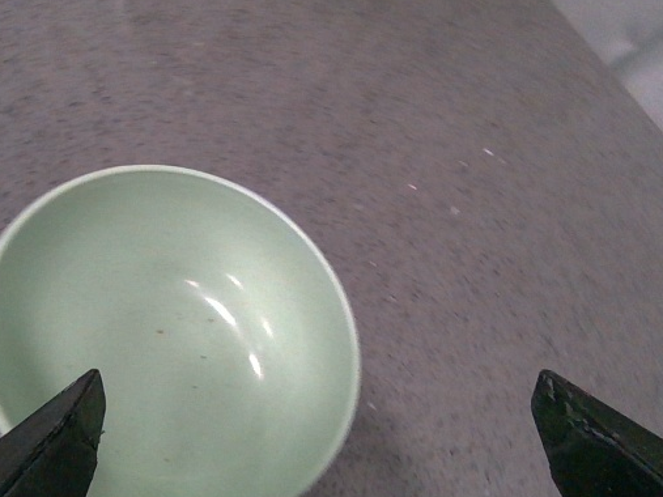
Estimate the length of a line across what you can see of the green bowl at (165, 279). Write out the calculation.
Real span ≈ 13.7 cm
Edge pixels: (23, 212), (314, 481)
Span in pixels = √((314 − 23)² + (481 − 212)²) = 396 px
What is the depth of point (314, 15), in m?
0.358
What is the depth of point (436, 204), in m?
0.329
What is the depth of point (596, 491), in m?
0.083
